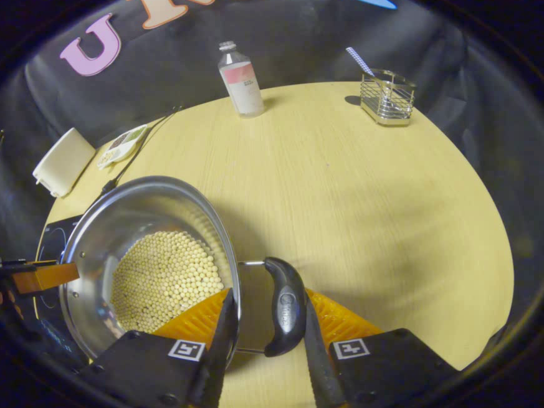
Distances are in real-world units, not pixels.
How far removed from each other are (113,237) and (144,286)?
0.095m

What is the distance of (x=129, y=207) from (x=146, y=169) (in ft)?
0.642

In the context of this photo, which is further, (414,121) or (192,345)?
(414,121)

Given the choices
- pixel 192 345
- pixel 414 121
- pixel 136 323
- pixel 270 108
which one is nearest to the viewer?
pixel 192 345

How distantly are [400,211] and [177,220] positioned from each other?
26.6cm

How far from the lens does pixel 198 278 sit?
19.9cm

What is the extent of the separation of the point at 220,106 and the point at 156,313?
1.714ft

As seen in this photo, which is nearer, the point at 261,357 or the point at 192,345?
the point at 192,345

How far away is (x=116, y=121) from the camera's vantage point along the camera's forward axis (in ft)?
1.649

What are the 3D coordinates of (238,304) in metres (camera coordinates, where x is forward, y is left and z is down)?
(0.119, 0.022, 0.077)

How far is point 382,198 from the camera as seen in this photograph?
21.9 cm

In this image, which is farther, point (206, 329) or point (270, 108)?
point (270, 108)

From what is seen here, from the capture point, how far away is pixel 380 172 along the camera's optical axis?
242 mm

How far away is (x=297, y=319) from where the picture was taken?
10.1 centimetres

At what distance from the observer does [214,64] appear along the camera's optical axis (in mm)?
402

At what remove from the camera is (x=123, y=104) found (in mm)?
452

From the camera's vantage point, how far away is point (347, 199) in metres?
0.230

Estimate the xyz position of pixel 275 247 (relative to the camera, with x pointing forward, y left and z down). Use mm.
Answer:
(213, -4, 53)

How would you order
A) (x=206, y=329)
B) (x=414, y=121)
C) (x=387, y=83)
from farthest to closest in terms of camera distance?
(x=414, y=121)
(x=387, y=83)
(x=206, y=329)

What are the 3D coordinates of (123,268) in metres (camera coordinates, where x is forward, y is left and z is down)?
(0.216, 0.211, 0.103)

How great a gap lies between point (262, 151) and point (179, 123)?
0.313 m

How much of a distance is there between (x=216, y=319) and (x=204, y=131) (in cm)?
41.0

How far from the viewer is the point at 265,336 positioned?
156 mm
